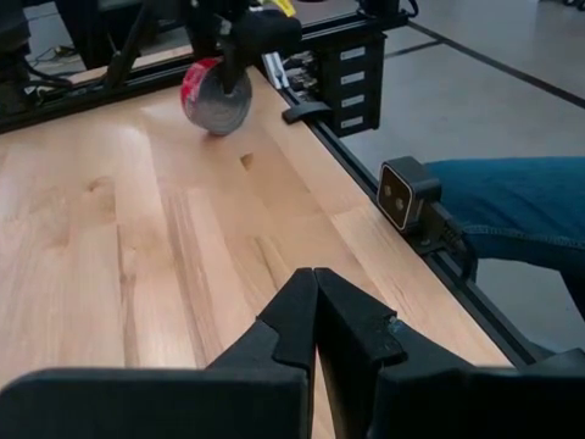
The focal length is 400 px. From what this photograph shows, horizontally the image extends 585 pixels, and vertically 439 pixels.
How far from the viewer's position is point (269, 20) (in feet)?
1.22

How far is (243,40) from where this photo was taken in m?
0.38

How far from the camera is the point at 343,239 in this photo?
335mm

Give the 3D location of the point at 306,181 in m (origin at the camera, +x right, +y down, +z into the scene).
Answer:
(0.014, -0.039, 0.402)

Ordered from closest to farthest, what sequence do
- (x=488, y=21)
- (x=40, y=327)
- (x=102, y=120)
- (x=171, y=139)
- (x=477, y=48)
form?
(x=40, y=327), (x=171, y=139), (x=102, y=120), (x=477, y=48), (x=488, y=21)

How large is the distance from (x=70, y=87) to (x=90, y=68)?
29.4 centimetres

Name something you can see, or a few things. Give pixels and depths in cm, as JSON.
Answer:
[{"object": "red tin", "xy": [217, 94], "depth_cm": 45.9}]

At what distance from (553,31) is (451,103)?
1256mm

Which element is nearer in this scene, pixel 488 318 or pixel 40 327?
pixel 488 318

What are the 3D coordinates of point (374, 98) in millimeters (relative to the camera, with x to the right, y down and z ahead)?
(154, -229, 754)

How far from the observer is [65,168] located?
0.47 meters

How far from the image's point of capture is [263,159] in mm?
439

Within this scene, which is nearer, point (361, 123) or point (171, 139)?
point (171, 139)

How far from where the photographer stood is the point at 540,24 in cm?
282.8

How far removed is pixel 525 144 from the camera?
71.40 inches

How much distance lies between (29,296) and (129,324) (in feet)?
0.35

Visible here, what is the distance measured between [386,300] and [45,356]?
0.829 feet

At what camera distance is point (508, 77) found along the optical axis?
7.575ft
